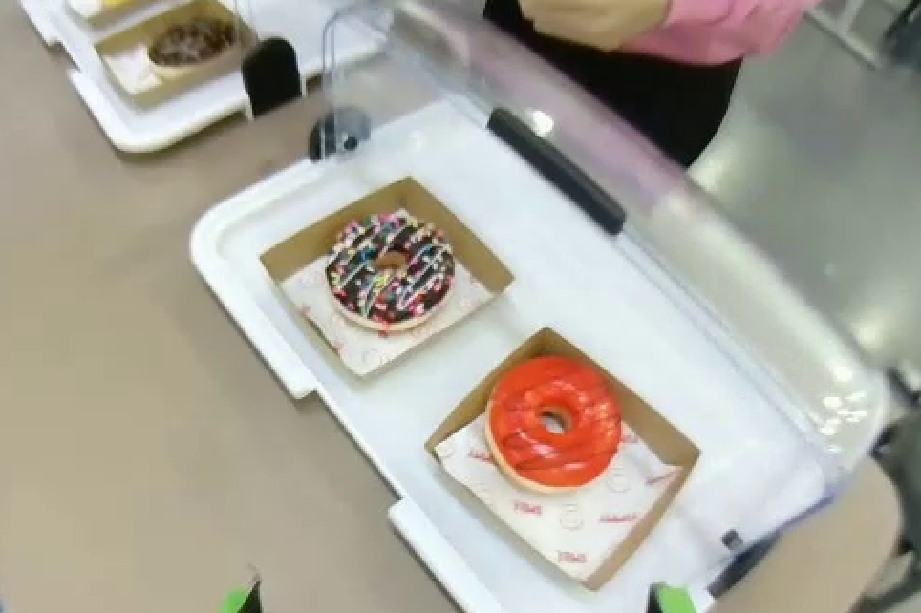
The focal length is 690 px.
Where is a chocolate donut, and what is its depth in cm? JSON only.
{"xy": [390, 272], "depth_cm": 50.8}
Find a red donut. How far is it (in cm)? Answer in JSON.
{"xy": [551, 411], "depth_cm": 46.6}
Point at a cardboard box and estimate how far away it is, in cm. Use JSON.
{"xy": [127, 44], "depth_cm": 61.9}
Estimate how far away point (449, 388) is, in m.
0.490
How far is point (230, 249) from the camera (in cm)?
51.2
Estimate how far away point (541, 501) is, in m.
0.459
